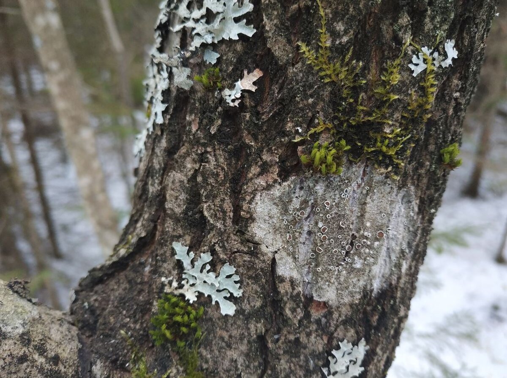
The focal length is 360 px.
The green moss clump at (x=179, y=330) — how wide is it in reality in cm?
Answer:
approximately 1.0 cm
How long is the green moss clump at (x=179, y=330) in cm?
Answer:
approximately 1.8 cm
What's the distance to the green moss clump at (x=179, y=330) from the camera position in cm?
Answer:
approximately 7.3 cm
